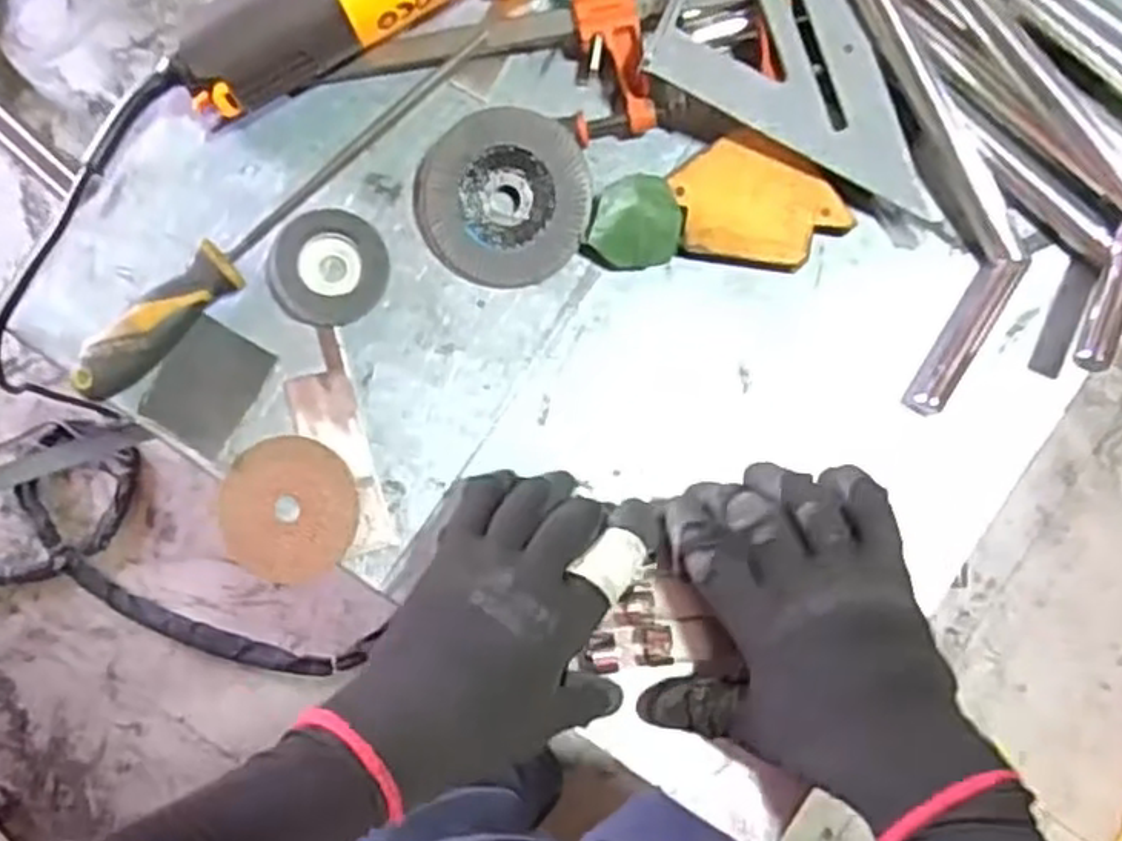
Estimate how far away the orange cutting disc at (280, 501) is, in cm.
55.6
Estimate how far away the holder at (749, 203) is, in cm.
53.6
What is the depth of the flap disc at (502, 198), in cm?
54.4
